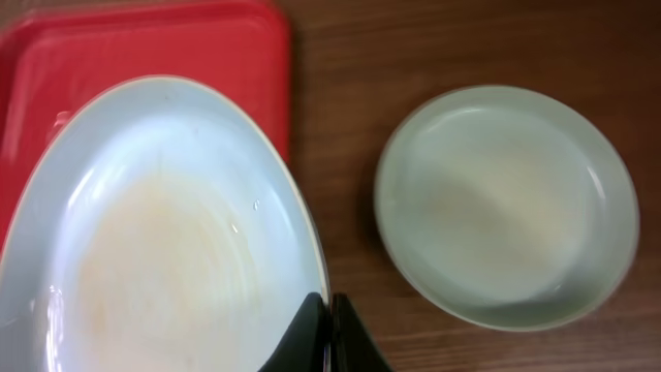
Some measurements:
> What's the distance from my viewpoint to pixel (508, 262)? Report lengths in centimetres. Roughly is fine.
26 cm.
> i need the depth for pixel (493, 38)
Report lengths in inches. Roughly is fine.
12 in.
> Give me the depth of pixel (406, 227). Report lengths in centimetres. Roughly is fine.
27 cm.
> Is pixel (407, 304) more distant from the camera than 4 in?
Yes.
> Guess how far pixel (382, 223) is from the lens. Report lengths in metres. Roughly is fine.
0.26 m.
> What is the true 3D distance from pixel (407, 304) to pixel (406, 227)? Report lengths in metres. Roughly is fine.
0.06 m.
